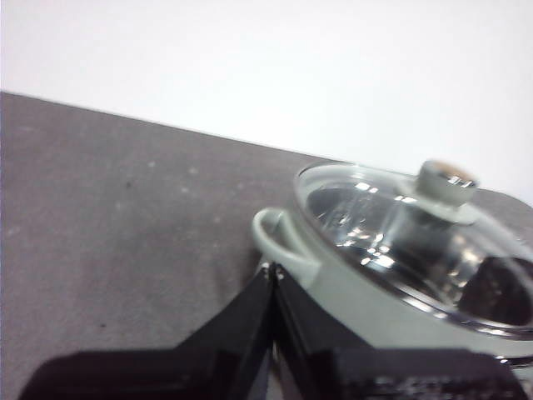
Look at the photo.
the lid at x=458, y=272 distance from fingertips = 13.0 inches
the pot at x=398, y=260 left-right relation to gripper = right
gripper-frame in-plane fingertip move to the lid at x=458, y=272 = right 7.6 inches, then down 5.4 inches
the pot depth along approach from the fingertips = 9.9 inches
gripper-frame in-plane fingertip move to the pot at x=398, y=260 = right 5.4 inches, then down 5.3 inches
